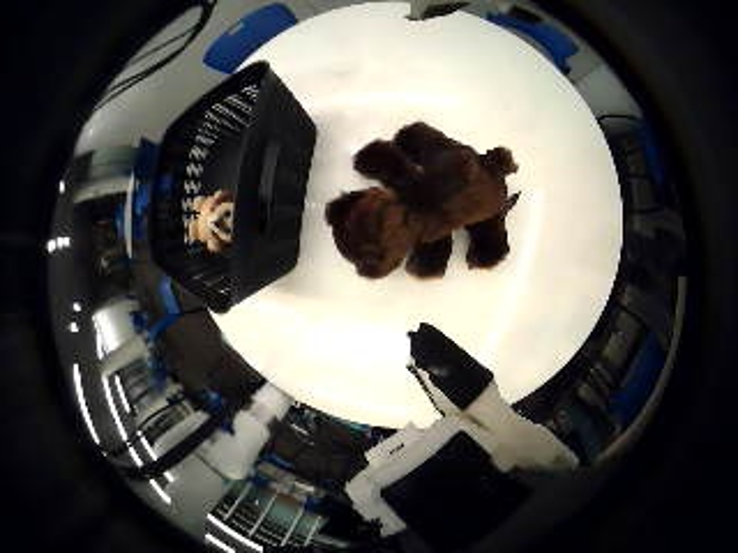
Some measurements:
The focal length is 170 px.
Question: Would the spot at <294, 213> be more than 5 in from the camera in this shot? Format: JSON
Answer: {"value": true}

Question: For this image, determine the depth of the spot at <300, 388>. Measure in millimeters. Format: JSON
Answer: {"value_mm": 352}

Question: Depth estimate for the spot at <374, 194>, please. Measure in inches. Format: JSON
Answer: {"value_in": 5.9}

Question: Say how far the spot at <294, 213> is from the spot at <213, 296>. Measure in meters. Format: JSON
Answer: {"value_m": 0.154}

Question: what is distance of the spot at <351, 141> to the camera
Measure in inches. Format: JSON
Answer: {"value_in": 8.3}

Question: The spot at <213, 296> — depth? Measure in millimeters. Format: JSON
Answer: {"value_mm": 175}

